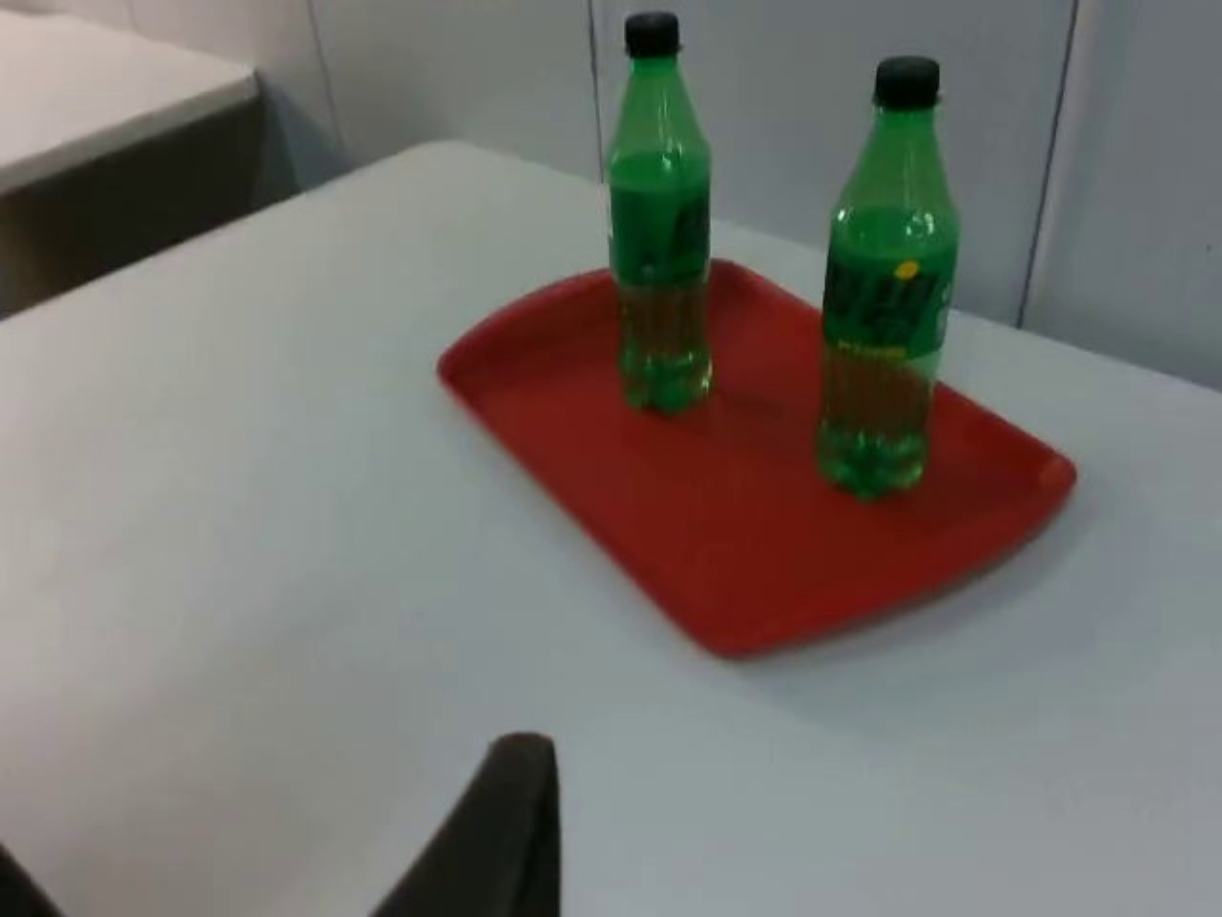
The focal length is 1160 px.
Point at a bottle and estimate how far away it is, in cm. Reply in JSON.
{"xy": [659, 163], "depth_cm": 65.0}
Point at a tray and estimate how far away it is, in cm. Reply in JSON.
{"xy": [711, 505], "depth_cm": 67.3}
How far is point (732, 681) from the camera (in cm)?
56.9
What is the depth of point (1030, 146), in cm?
77.0
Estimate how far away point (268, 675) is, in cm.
59.2
